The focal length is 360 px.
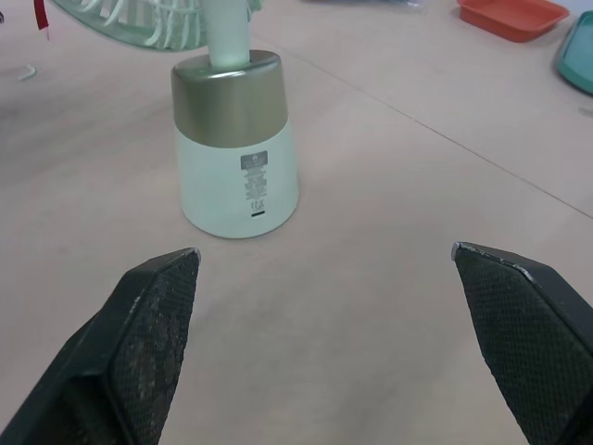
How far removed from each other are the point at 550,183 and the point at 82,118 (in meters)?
0.370

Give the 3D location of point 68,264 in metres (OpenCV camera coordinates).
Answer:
(-0.134, 0.024, 0.208)

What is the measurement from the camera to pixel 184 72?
0.167 m

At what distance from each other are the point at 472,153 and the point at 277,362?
0.729 ft

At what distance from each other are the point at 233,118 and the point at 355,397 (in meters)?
0.144

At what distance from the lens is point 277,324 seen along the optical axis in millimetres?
191

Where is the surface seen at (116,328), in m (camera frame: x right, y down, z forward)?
(-0.031, 0.018, 0.060)

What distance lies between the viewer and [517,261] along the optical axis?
3.00 inches

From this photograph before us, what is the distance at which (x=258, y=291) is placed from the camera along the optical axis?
204mm

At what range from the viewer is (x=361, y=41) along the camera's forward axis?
407 mm

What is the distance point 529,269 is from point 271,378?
5.19 inches

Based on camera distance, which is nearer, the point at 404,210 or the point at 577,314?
the point at 577,314

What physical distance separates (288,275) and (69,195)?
159 millimetres

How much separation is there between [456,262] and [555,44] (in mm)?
464

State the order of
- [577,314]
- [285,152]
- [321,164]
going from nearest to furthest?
1. [577,314]
2. [285,152]
3. [321,164]

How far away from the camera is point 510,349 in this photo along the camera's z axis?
74 millimetres

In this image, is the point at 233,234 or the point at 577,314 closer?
the point at 577,314

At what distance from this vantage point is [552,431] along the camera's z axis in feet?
0.205

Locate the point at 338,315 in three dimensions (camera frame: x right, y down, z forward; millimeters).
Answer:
(21, 49, 195)

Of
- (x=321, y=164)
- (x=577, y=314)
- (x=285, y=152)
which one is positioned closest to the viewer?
(x=577, y=314)

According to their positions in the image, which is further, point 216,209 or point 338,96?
point 338,96

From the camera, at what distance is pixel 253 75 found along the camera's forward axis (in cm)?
17.0

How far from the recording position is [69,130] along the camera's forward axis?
285 mm
